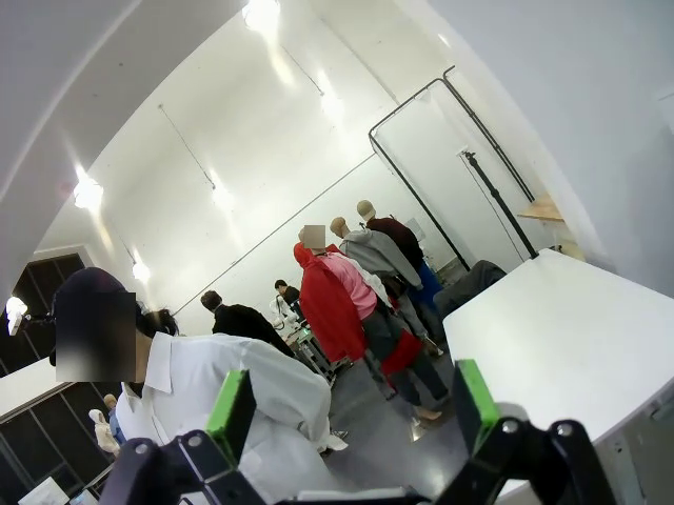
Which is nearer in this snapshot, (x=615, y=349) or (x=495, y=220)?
(x=615, y=349)

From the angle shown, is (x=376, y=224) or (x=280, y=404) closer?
(x=280, y=404)

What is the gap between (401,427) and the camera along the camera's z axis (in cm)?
257.0

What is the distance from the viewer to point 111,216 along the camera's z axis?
612.0 centimetres

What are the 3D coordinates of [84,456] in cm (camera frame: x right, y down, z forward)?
(-479.9, 369.6, 537.2)

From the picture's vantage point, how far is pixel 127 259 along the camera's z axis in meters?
6.224

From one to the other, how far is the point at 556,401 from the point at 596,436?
172 mm

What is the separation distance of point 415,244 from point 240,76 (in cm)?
428.0

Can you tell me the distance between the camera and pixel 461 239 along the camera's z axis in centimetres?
350.3

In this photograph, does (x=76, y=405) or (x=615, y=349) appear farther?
(x=76, y=405)

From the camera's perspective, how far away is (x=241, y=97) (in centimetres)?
567.3

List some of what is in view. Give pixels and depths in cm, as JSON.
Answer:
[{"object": "white side table", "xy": [568, 325], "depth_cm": 90.3}]

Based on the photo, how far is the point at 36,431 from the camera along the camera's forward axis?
484.8 cm

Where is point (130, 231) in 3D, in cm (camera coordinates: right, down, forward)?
(-374.5, -54.5, 614.0)

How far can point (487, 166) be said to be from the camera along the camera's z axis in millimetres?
3393

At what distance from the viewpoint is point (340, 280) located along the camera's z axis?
254.5 centimetres

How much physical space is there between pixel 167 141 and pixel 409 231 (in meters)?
4.649

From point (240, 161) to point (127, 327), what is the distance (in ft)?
18.040
